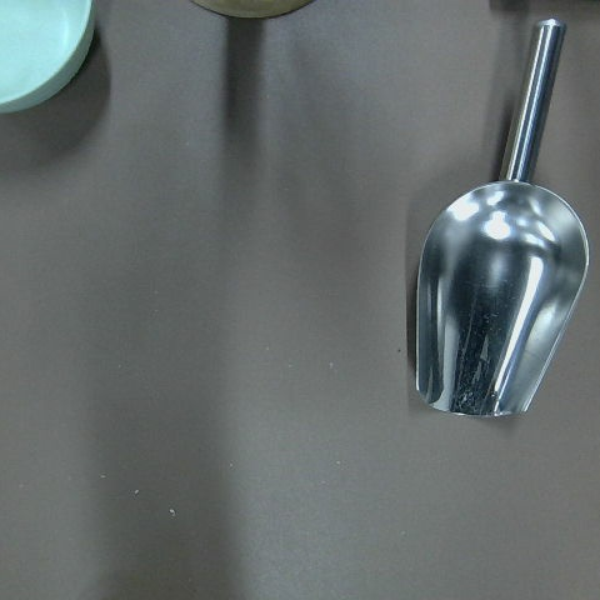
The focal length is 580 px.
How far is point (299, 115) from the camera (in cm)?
38.5
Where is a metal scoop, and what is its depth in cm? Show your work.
Location: (504, 261)
Edges: (459, 198), (588, 253)
Span in the image = √((588 − 459)² + (253 − 198)²) = 140 px
Physical span ≈ 8.0 cm
Depth = focal length × physical span ÷ span in the image = 580 × 8.0 ÷ 140 = 33.1 cm
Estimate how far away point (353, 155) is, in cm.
38.2
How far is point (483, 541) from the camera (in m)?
0.37
